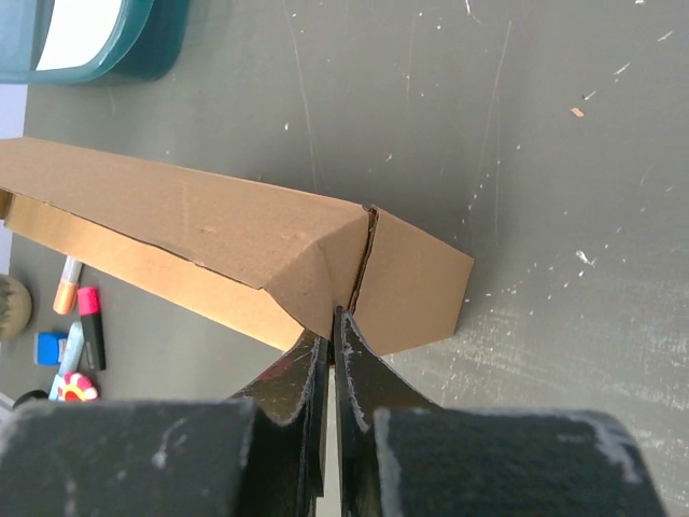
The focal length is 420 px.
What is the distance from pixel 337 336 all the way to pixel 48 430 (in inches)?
3.69

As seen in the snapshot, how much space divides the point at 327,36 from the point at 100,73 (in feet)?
0.76

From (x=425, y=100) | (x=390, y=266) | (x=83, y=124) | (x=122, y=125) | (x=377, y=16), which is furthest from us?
(x=83, y=124)

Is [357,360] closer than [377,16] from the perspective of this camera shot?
Yes

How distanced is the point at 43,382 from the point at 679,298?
72.8 cm

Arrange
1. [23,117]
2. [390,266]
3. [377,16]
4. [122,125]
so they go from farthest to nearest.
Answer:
1. [23,117]
2. [122,125]
3. [377,16]
4. [390,266]

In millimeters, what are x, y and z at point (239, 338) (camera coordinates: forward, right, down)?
(416, -103, 75)

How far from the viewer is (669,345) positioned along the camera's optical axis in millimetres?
250

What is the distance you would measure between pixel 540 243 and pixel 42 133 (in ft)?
2.28

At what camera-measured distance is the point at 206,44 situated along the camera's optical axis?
455mm

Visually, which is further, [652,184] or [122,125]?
[122,125]

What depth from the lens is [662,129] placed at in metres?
0.26

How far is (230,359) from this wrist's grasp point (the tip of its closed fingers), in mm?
304

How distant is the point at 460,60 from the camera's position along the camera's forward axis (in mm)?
318

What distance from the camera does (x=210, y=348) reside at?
436mm

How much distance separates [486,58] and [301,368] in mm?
299

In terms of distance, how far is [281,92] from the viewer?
40.1cm

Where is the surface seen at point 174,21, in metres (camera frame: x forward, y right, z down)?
(0.455, -0.185, -0.263)

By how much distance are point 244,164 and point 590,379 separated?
1.134ft

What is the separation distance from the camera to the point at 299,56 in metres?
0.39

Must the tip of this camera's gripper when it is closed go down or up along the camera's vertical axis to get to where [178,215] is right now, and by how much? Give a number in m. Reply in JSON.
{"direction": "up", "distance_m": 0.039}

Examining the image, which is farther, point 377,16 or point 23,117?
point 23,117

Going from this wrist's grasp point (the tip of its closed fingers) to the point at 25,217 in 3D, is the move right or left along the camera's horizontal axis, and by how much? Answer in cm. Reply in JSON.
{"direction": "left", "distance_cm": 19.9}

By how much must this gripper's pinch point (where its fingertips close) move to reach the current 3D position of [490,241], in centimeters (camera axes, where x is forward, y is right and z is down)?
(15.4, 10.9, -3.5)

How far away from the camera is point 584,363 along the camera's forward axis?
0.27 meters

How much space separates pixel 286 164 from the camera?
39.5cm

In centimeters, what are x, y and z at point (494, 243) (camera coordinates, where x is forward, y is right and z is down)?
(30.2, 10.8, -1.3)
